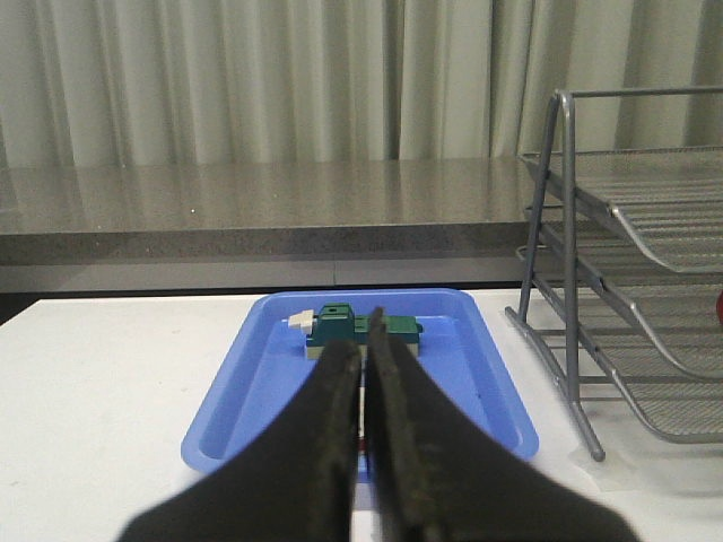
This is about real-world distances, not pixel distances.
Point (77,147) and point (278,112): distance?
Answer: Going straight from point (77,147) to point (278,112) covers 45.6 centimetres.
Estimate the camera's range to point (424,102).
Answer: Looking through the camera, point (424,102) is about 126.3 centimetres away.
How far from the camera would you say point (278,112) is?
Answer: The distance from the camera to point (278,112) comes out to 125.7 centimetres.
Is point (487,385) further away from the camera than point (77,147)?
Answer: nope
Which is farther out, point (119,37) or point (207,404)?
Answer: Depth comparison of point (119,37) and point (207,404): the farther is point (119,37).
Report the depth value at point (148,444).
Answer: From where the picture was taken, point (148,444) is about 46.0 centimetres away.
